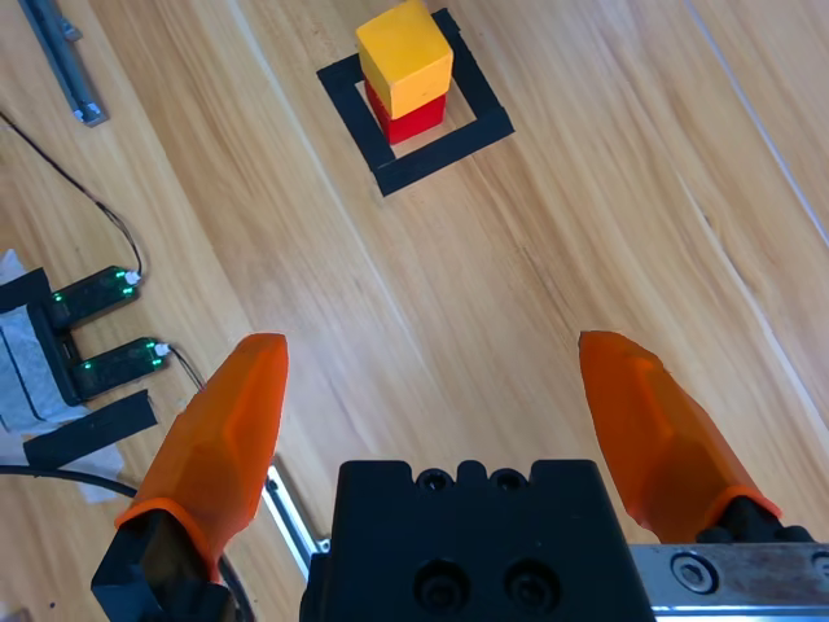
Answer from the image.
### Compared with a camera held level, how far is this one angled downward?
85°.

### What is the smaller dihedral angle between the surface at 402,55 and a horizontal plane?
1°.

